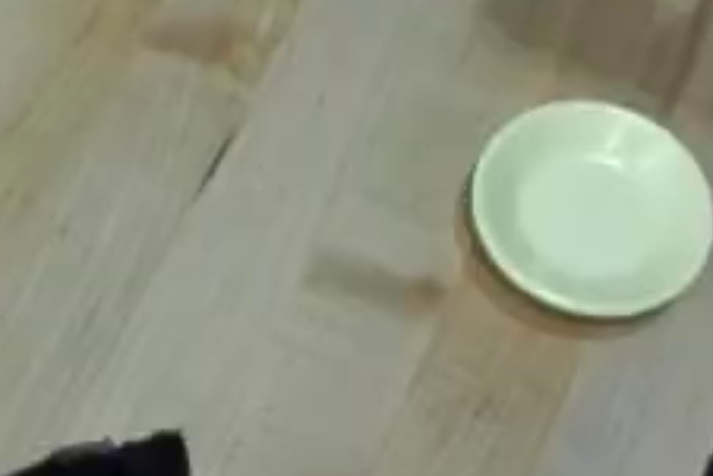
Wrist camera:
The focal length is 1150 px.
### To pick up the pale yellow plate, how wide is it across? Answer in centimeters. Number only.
8

